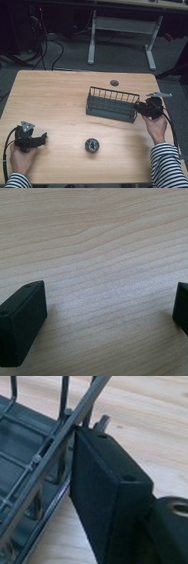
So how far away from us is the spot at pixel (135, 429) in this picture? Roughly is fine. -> 226 mm
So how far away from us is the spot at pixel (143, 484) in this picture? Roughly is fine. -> 77 mm
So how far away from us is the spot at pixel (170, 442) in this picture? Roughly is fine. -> 225 mm
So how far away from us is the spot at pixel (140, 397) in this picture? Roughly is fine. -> 239 mm
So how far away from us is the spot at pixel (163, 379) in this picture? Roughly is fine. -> 248 mm
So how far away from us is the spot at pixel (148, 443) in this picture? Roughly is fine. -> 223 mm
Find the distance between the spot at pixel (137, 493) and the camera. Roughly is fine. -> 78 mm
